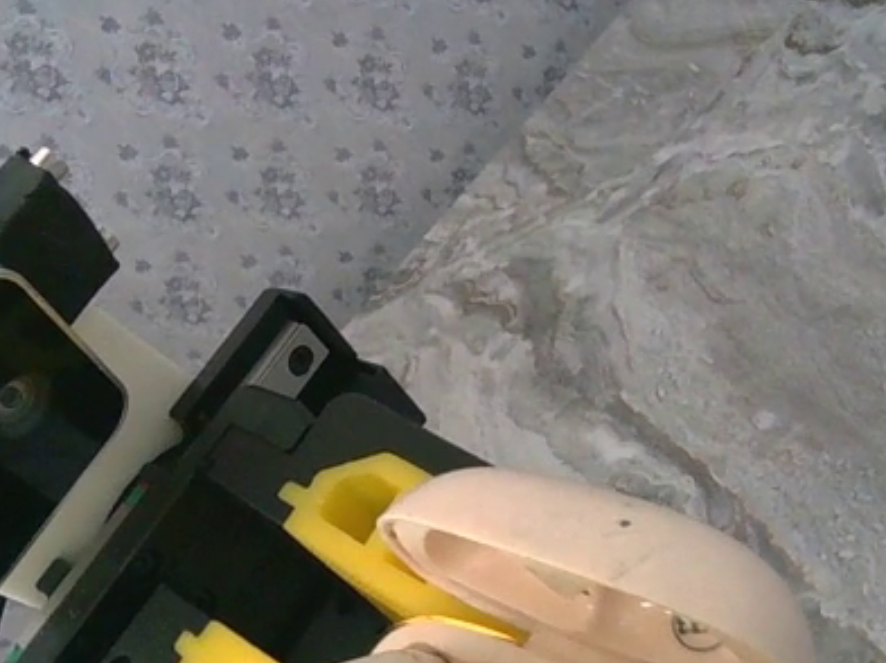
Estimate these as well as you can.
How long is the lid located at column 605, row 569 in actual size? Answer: 49 millimetres.
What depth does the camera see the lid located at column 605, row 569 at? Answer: 96 millimetres.
